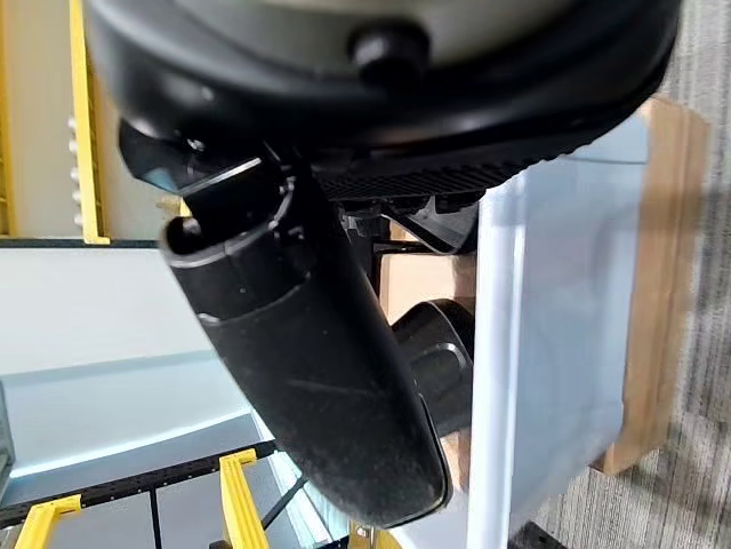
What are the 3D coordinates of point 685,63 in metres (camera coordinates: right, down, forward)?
(0.466, -0.322, 0.491)

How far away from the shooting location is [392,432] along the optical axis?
7.5 cm

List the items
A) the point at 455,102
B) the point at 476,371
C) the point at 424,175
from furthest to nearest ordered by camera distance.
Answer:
the point at 476,371, the point at 424,175, the point at 455,102

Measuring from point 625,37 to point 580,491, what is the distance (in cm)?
84.4

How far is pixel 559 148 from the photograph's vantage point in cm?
6.2

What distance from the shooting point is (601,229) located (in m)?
0.387

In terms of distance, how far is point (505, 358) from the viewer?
29.3cm

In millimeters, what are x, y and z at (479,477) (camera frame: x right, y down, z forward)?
(95, 161, 288)

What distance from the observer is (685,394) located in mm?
514

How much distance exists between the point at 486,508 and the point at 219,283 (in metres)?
0.328

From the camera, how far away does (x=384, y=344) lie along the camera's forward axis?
74 mm

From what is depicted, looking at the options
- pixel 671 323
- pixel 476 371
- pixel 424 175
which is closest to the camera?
pixel 424 175

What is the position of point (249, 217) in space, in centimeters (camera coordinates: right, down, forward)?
(-2.0, -1.2, 6.0)

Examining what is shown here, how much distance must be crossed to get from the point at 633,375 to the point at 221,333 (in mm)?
573

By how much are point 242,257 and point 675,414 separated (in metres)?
0.715

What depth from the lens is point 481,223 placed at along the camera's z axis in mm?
272

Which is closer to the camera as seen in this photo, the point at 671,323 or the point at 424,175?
the point at 424,175

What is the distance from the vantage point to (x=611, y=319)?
0.419 metres

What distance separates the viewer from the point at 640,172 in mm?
422

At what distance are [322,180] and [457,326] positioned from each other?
0.325m

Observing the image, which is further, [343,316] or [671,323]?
[671,323]

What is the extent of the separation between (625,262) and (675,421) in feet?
1.000

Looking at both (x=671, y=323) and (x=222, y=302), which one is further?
(x=671, y=323)
